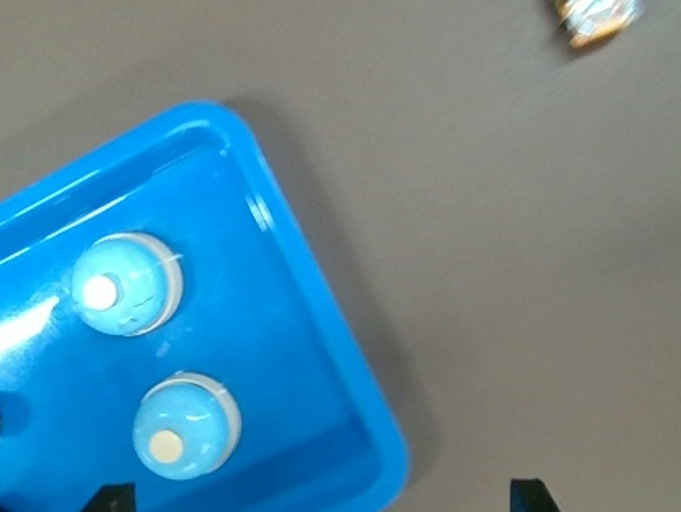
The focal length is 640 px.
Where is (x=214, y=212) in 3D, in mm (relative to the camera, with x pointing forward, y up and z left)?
(393, 26, 77)

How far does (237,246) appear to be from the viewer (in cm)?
39.3

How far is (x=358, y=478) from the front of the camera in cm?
38.0

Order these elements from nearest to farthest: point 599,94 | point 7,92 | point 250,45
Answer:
1. point 599,94
2. point 250,45
3. point 7,92

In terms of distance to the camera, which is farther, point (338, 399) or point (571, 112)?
point (338, 399)

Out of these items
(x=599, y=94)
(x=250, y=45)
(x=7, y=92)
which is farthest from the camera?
(x=7, y=92)

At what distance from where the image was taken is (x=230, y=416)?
15.44 inches

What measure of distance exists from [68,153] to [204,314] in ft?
0.44

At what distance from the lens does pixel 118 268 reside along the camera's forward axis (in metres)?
0.37

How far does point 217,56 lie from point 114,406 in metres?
0.23

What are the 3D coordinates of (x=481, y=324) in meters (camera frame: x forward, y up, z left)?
(0.379, -0.041, -0.085)

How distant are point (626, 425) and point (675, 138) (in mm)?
171

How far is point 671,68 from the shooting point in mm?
351

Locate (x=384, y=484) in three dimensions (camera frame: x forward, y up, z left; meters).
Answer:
(0.362, -0.132, -0.026)

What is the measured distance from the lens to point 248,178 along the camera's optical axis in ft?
1.17

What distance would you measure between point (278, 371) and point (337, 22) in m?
0.21

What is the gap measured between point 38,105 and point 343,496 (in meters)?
0.31

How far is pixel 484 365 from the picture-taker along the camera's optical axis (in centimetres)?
38.1

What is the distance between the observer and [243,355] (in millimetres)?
400

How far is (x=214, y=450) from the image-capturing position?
37.7cm

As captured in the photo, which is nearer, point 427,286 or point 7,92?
point 427,286

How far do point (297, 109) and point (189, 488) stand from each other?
0.25 meters

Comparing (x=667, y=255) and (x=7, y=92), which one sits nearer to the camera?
(x=667, y=255)
